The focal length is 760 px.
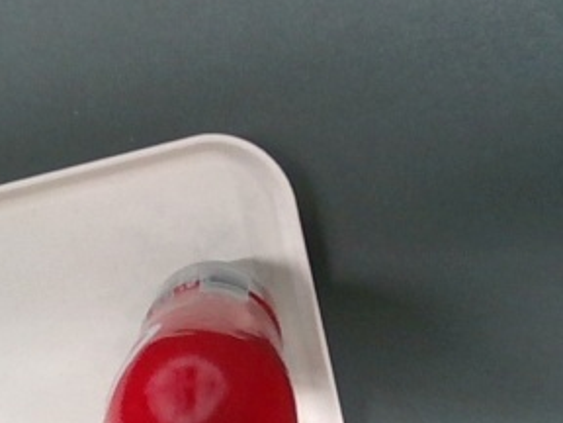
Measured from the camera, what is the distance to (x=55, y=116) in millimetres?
320

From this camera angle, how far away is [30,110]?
320 millimetres

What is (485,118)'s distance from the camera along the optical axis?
308mm

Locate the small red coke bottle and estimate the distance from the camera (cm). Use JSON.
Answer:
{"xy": [196, 410], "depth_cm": 16.7}

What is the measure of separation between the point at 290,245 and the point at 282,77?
69 millimetres

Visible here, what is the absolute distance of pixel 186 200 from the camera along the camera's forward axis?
1.029 feet

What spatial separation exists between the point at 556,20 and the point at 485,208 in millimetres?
77

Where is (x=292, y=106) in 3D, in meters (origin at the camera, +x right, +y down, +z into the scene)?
(0.004, -0.042, 0.313)

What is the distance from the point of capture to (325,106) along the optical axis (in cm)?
31.2

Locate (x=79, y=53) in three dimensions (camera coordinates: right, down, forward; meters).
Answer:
(-0.086, -0.066, 0.319)

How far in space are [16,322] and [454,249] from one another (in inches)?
7.38

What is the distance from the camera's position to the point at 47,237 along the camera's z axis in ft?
1.043

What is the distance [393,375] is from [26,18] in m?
0.215

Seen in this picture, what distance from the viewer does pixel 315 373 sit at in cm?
30.6

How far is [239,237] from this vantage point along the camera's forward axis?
31.2 cm
